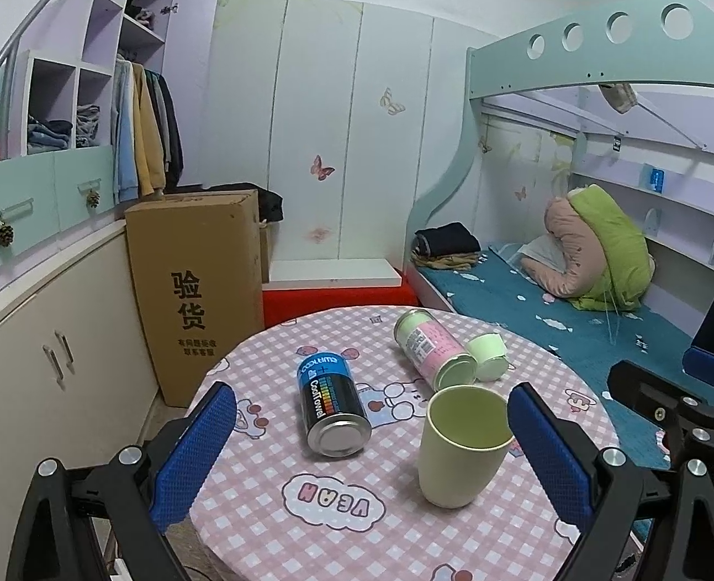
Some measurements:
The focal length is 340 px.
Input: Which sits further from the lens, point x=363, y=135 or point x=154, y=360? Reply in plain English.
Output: I think point x=363, y=135.
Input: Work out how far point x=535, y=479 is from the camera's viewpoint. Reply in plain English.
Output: I'd say 11.5 in.
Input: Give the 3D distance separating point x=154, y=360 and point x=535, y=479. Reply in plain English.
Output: Around 53.1 in, point to point.
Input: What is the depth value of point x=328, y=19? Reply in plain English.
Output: I'd say 53.4 in.
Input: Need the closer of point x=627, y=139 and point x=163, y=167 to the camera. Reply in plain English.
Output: Point x=163, y=167 is closer to the camera.
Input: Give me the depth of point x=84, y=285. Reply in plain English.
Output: Point x=84, y=285 sits about 29.3 in away.
